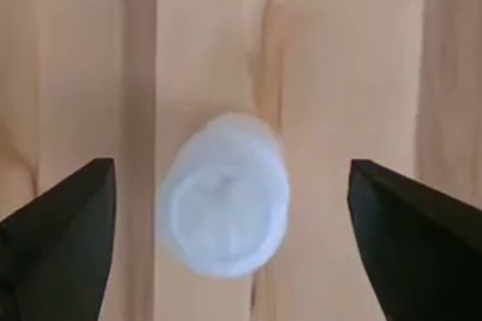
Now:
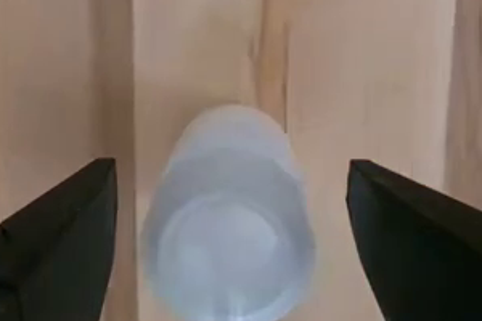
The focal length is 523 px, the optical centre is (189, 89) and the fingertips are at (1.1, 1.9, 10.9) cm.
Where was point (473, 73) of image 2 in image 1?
[437, 92]
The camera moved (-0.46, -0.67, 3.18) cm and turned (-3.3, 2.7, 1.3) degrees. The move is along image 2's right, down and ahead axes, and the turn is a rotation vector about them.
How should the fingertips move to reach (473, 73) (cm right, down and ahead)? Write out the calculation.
In image 1: (437, 92)
Lens distortion: small
With the camera's turn undone = (437, 92) rotated by (3.3, -2.7, -1.3) degrees = (407, 57)
Shift in x = 407 - 473 = -66 px
Pixels from centre = 407 - 189 = 218 px
Depth = (focal length * move right - pixels from centre * move ahead) / shift = (523 * (-0.46) - 218 * 3.18) / (-66) = (-240.58 - 693.24) / (-66) = -933.82 / (-66) = 14.1 cm
Right of the camera = (x - centre x) * depth / focal length = (473 - 189) * 14.1 / 523 = 7.7 cm
Down from the camera = (y - centre y) * depth / focal length = (73 - 89) * 14.1 / 523 = -0.4 cm
Offset = (right, down, depth) - fingertips = (7.7, -0.4, 14.1) - (1.1, 1.9, 10.9) = (6.6, -2.3, 3.2) cm
Between the fingers? no
